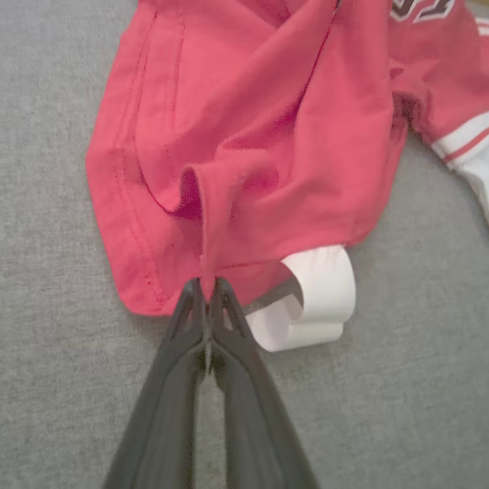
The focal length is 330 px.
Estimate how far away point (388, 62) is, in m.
0.151
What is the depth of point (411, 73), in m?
0.166
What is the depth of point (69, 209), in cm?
13.3
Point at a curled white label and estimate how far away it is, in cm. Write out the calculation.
Location: (315, 299)
Opposite edges: (263, 307), (355, 288)
Apparent size = sqrt((355 - 263)^2 + (307 - 288)^2) = 94 px
Actual size: about 3.3 cm
Distance = focal length * actual size / apparent size = 330 * 3.3 / 94 = 11.6 cm
